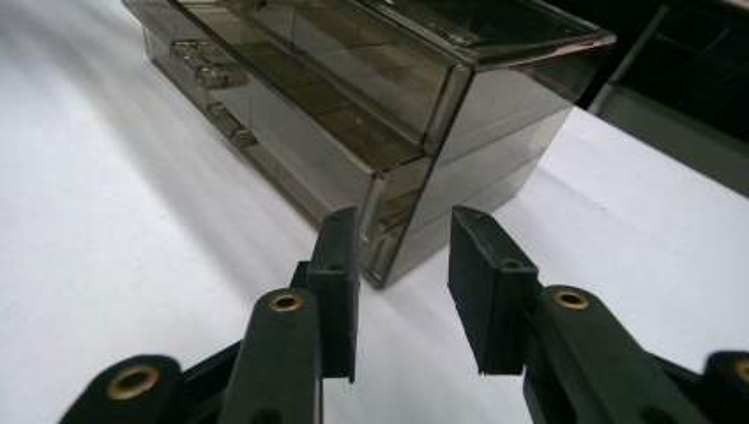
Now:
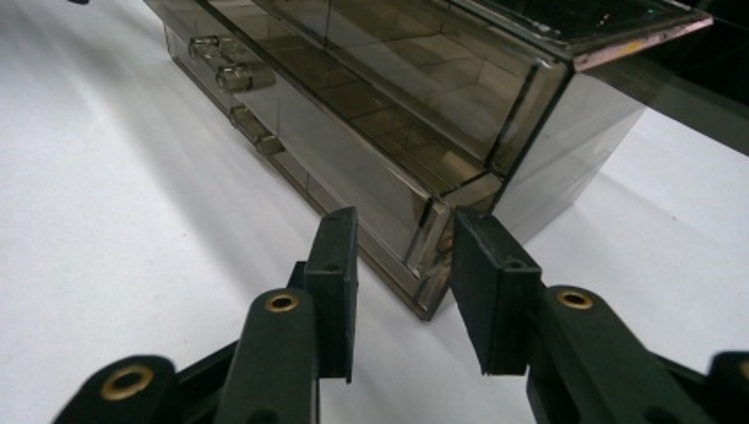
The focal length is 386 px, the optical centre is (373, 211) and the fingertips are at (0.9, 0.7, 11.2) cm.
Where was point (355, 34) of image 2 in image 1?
[320, 40]
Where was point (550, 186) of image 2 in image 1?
[485, 172]
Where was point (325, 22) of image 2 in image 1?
[291, 29]
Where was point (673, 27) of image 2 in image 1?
[579, 42]
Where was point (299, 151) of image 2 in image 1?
[270, 141]
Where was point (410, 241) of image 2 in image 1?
[360, 213]
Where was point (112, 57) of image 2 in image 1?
[91, 57]
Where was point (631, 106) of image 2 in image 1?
[556, 106]
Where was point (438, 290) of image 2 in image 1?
[388, 260]
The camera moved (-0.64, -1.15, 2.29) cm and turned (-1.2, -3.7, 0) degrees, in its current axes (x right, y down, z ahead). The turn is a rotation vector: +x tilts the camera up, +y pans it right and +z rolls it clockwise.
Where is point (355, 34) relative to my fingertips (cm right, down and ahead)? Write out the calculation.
In image 1: (320, 40)
Lens distortion: small, but there's too little parallax to triangulate reliably
Estimated depth ≈ 11.9 cm
Right of the camera = (x − centre x) × depth / focal length = (355 − 373) × 11.9 / 386 = -0.6 cm
Down from the camera = (y − centre y) × depth / focal length = (34 − 211) × 11.9 / 386 = -5.5 cm
From the fingertips = (right, down, depth) − fingertips = (-0.6, -5.5, 11.9) − (0.9, 0.7, 11.2) = (-1.5, -6.2, 0.7) cm
Would the fingertips close on that exact spot? no
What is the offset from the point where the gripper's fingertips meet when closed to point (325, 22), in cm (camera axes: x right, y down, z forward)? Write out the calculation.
In image 1: (291, 29)
Lens distortion: small
With the camera's turn undone = (291, 29) rotated by (1.2, 3.7, 0) degrees = (316, 21)
Disparity in x = 316 − 325 = -9 px, too small to triangulate
Estimated depth ≈ 12.7 cm
Right of the camera = (x − centre x) × depth / focal length = (325 − 373) × 12.7 / 386 = -1.6 cm
Down from the camera = (y − centre y) × depth / focal length = (22 − 211) × 12.7 / 386 = -6.2 cm
From the fingertips = (right, down, depth) − fingertips = (-1.6, -6.2, 12.7) − (0.9, 0.7, 11.2) = (-2.5, -6.9, 1.5) cm
Would the fingertips close on that exact spot? no
